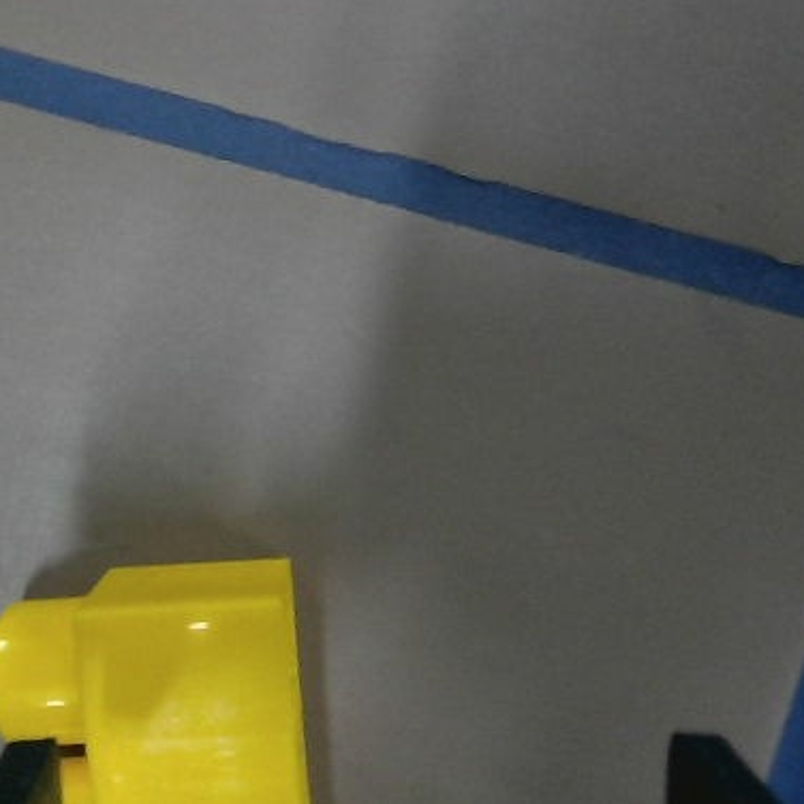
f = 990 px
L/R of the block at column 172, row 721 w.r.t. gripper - Left.
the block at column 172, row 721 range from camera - 16.6 cm.
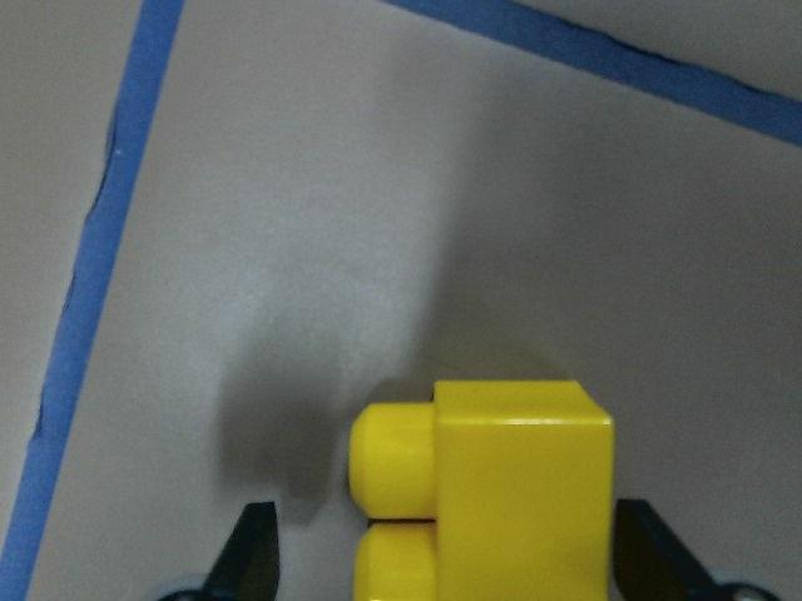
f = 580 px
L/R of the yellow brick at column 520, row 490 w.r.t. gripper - Right.
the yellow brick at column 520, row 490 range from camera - 12.4 cm.
